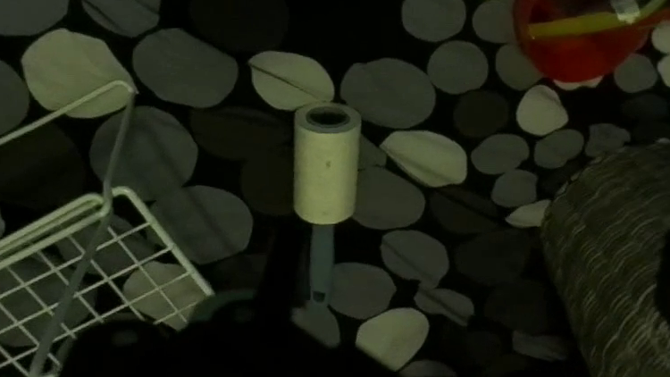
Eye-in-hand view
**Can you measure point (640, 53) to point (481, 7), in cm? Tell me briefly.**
Point (640, 53) and point (481, 7) are 16.3 cm apart.

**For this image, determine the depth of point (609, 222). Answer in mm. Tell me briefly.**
The camera sees point (609, 222) at a depth of 591 mm.

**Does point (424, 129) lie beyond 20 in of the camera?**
Yep

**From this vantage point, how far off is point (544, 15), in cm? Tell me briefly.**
The z-distance from the camera to point (544, 15) is 57.1 cm.

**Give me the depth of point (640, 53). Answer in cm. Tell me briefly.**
In camera coordinates, point (640, 53) has a depth of 60.5 cm.

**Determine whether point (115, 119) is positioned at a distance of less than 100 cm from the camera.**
Yep

